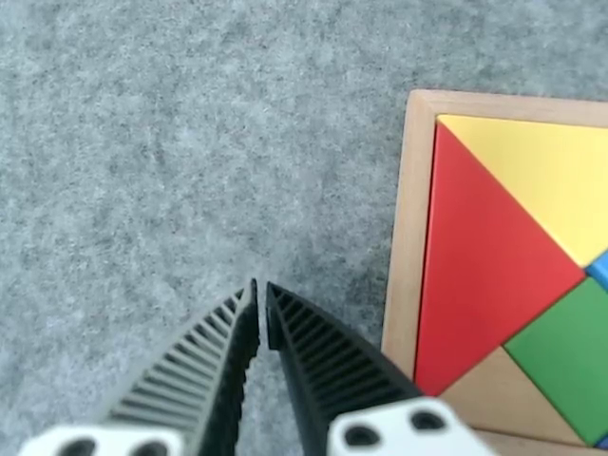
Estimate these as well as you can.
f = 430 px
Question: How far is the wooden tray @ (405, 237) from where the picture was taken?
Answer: 0.155 m

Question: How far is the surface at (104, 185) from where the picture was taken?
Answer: 0.178 m

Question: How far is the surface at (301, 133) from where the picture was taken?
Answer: 0.171 m

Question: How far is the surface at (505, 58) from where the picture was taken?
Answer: 0.164 m

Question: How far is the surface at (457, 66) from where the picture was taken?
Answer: 0.166 m

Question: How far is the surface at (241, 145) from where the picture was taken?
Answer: 0.173 m

